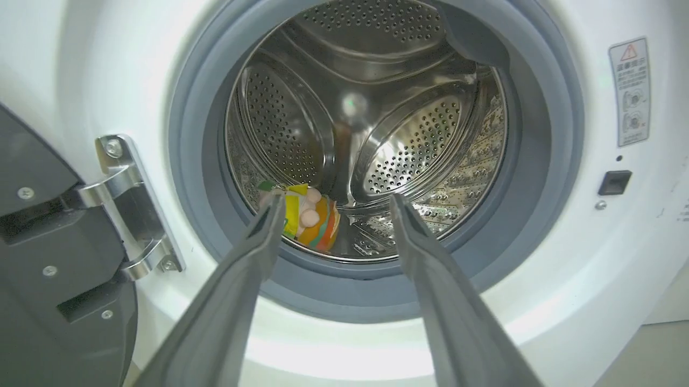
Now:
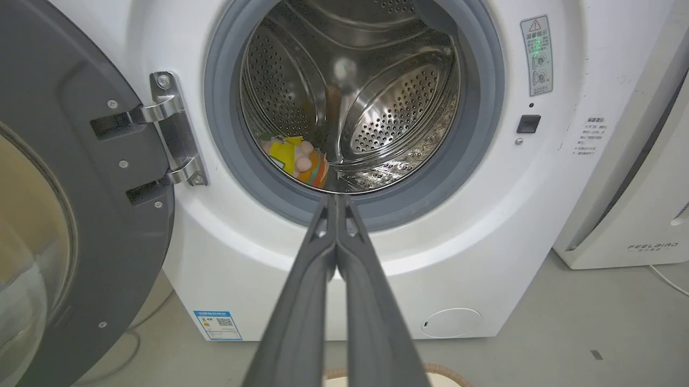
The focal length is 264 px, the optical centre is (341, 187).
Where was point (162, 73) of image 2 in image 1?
[111, 137]
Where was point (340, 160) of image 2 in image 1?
[352, 203]
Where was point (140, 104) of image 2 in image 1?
[78, 183]
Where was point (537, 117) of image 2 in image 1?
[627, 173]
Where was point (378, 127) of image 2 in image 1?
[393, 165]
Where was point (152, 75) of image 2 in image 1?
[98, 140]
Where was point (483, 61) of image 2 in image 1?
[557, 103]
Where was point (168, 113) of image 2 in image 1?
[121, 189]
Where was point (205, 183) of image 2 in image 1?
[179, 268]
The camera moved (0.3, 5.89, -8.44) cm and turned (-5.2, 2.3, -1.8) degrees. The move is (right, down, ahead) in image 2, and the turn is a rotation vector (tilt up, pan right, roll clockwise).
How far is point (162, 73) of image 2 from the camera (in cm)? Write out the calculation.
In image 1: (111, 137)
Lens distortion: small
With the camera's turn undone = (111, 137) rotated by (5.2, -2.3, 1.8) degrees = (88, 101)
Shift in x = 88 - 162 = -74 px
Pixels from centre = 88 - 341 = -253 px
Depth = (focal length × move right - pixels from centre × move ahead) / shift = (264 × 0.3 - (-253) × (-8.44)) / (-74) = (79.2 - 2135.32) / (-74) = -2056.12 / (-74) = 27.8 cm
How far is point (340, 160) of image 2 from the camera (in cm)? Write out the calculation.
In image 1: (352, 203)
Lens distortion: small
With the camera's turn undone = (352, 203) rotated by (5.2, -2.3, 1.8) degrees = (341, 179)
Shift in y = 179 - 160 = 19 px
Pixels from centre = 179 - 187 = -8 px
Depth = (focal length × move down - pixels from centre × move ahead) / shift = (264 × 5.89 - (-8) × (-8.44)) / 19 = (1554.96 - 67.52) / 19 = 1487.44 / 19 = 78.3 cm
